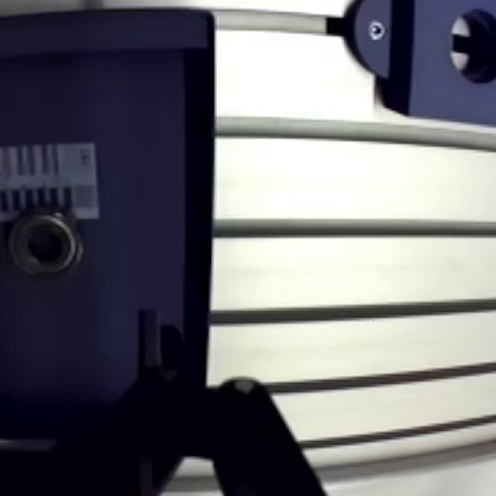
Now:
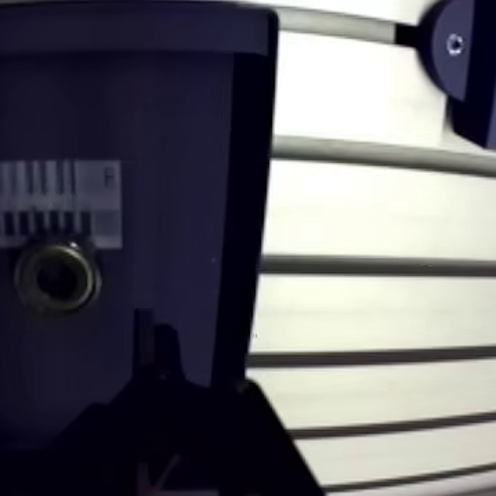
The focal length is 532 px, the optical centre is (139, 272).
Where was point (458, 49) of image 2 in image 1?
[379, 33]
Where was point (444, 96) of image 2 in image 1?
[372, 75]
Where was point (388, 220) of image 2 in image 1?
[331, 186]
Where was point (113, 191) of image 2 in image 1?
[90, 169]
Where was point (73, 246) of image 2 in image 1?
[58, 216]
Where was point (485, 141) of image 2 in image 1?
[408, 111]
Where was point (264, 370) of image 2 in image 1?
[227, 327]
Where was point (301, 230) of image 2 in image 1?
[256, 197]
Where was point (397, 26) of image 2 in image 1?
[327, 19]
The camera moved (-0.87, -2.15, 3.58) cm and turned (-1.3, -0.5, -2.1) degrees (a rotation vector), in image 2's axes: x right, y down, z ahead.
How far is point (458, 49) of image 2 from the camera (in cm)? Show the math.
Same point in image 1: (379, 33)
Lens distortion: too large to triangulate
Estimated depth ≈ 16.2 cm
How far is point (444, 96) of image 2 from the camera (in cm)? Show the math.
Same point in image 1: (372, 75)
Lens distortion: too large to triangulate
Estimated depth ≈ 18.0 cm
